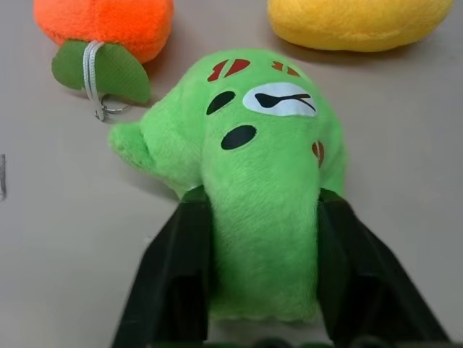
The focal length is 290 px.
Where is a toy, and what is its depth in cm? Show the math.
Position in the image: (373, 25)
Edges: (271, 26), (436, 26)
Size in pixels = 436 - 271 = 165 px
True size ~ 9.3 cm
Depth = focal length * true size / size in pixels = 290 * 9.3 / 165 = 16.3 cm
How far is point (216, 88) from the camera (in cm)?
10.4
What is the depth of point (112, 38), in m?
0.136
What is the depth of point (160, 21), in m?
0.146
